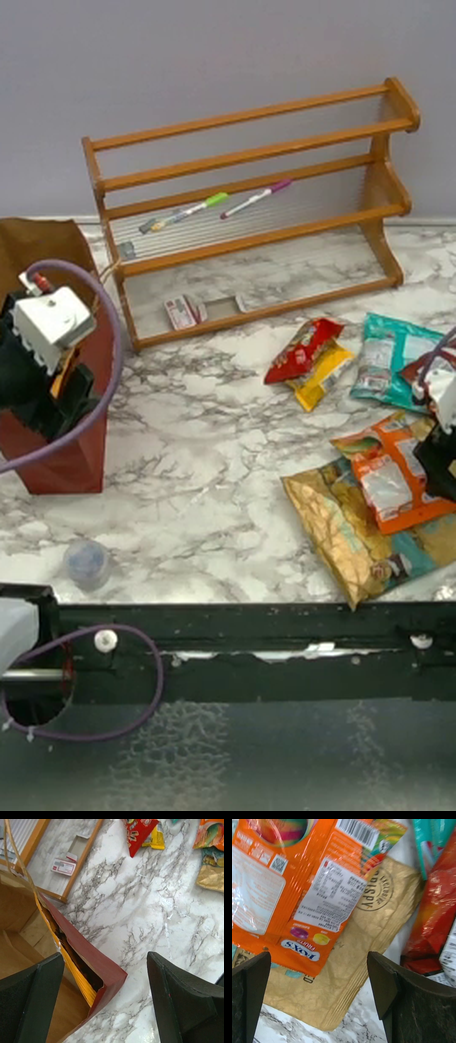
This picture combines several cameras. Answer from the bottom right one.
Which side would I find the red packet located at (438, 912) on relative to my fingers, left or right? Right
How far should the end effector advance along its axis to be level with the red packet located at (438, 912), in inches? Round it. 1 in
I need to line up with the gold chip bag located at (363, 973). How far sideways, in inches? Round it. Right by 2 in
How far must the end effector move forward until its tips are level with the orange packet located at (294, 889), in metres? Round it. 0.04 m
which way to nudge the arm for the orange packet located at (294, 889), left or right Left
